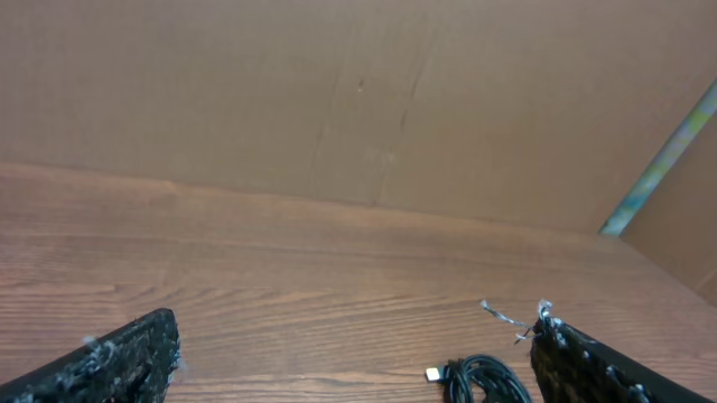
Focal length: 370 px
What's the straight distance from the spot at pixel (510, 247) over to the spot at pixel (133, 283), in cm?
67.1
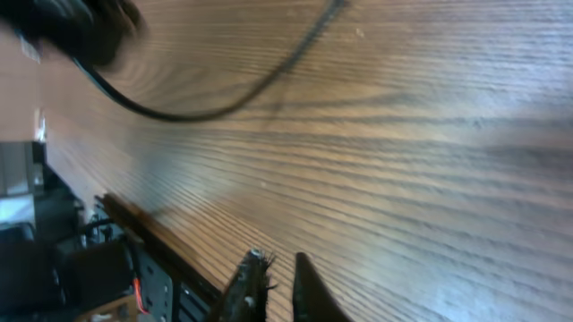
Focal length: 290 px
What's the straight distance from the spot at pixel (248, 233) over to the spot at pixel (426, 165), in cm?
15.4
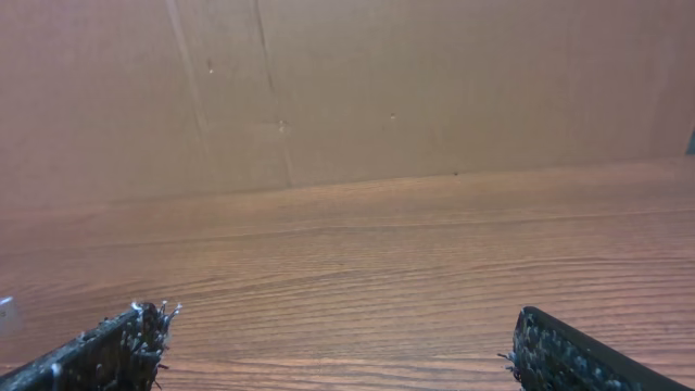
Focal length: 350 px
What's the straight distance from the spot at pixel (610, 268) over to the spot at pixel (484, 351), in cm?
17.7
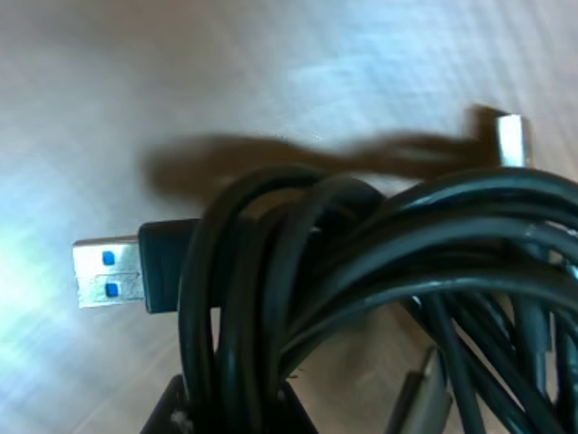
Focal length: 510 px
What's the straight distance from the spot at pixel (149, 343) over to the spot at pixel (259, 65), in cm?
7.3
